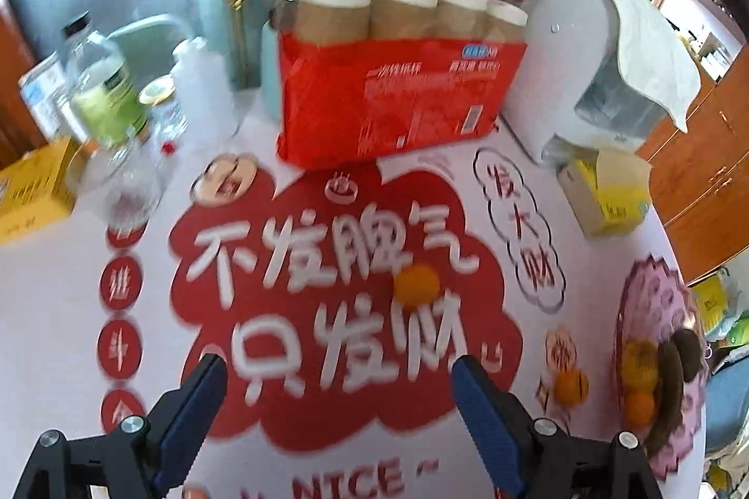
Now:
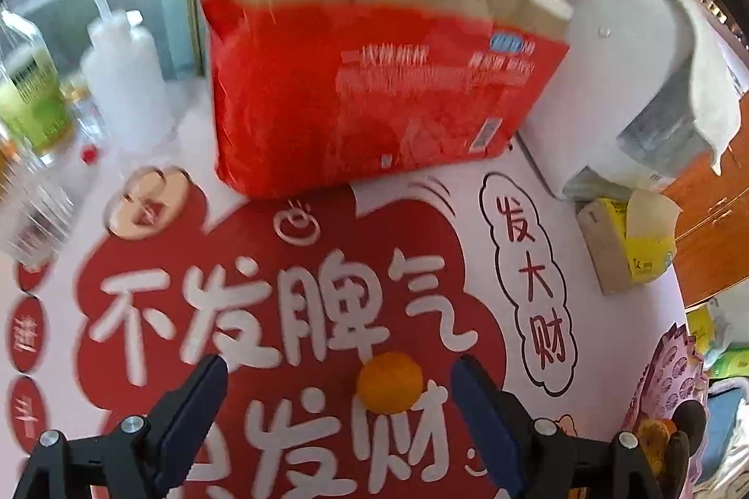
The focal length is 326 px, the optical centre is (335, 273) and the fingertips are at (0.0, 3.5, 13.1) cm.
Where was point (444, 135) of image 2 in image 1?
[439, 121]
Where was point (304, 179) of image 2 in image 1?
[345, 157]
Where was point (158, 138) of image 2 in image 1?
[229, 133]
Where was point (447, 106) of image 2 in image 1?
[439, 100]
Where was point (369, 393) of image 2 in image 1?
[403, 292]
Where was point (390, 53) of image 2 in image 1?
[397, 69]
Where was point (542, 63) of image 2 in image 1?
[506, 61]
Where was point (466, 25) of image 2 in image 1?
[445, 43]
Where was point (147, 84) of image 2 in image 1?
[220, 93]
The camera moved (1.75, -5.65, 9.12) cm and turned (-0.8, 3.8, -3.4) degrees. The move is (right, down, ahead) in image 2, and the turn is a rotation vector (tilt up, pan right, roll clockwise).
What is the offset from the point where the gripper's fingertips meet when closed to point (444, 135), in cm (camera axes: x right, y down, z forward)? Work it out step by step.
Match in image 1: (439, 121)
Lens distortion: too large to triangulate
Estimated depth ≈ 23.1 cm
Right of the camera ≈ 8.7 cm
Down from the camera ≈ -10.9 cm
Offset = (right, down, depth) - fingertips = (8.7, -10.9, 23.1) - (0.0, 3.5, 13.1) = (8.7, -14.4, 10.0) cm
Between the fingers? no
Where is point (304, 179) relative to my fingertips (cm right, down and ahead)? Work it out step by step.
Match in image 1: (345, 157)
Lens distortion: too large to triangulate
Estimated depth ≈ 22.7 cm
Right of the camera ≈ -2.2 cm
Down from the camera ≈ -6.7 cm
Offset = (right, down, depth) - fingertips = (-2.2, -6.7, 22.7) - (0.0, 3.5, 13.1) = (-2.2, -10.2, 9.6) cm
Between the fingers? no
